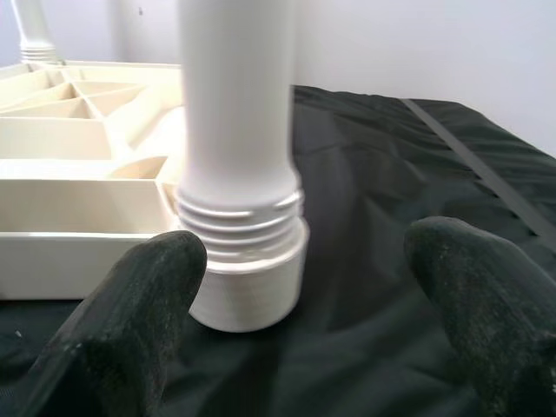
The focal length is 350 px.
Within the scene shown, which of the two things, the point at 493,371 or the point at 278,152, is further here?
the point at 278,152

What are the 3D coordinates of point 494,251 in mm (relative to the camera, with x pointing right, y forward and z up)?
(43, 70, -9)

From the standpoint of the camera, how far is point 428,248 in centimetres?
8.7

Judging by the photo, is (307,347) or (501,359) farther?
(307,347)

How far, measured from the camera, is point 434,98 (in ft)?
1.66

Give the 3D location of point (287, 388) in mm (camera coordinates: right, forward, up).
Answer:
(3, 134, -70)

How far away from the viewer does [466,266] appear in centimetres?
7.3

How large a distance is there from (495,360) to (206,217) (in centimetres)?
9.2

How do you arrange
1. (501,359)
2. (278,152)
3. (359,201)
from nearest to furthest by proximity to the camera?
(501,359), (278,152), (359,201)

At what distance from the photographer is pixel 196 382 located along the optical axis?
134mm

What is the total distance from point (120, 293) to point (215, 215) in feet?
0.20

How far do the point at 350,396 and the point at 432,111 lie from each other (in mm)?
483

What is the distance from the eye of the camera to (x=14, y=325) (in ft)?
0.49

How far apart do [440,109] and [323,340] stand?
46.5cm

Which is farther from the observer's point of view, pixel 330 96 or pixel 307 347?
pixel 330 96

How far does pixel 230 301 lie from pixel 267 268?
0.78 inches

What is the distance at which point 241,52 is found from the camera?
101 millimetres

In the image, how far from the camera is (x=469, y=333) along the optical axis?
0.233 ft

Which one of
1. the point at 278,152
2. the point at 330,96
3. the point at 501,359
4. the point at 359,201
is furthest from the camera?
the point at 330,96

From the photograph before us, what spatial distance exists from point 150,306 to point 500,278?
2.57 inches

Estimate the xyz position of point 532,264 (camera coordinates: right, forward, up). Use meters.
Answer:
(0.049, 0.068, -0.012)

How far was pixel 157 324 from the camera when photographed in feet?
0.23

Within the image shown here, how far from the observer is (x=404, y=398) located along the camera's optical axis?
0.441 feet
